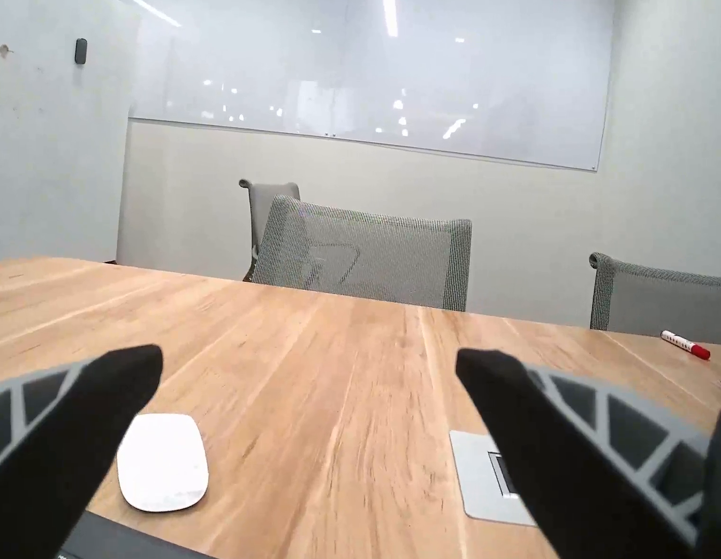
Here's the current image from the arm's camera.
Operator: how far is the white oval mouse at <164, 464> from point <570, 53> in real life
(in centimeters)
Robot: Approx. 279.6 centimeters
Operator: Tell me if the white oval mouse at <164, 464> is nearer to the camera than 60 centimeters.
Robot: Yes
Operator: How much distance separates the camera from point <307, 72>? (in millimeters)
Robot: Approx. 2534 millimeters
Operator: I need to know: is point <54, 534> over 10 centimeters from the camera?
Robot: No
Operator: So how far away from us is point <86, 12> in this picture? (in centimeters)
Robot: Approx. 194.3 centimeters
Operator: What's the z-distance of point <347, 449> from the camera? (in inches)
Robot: Approx. 14.9 inches
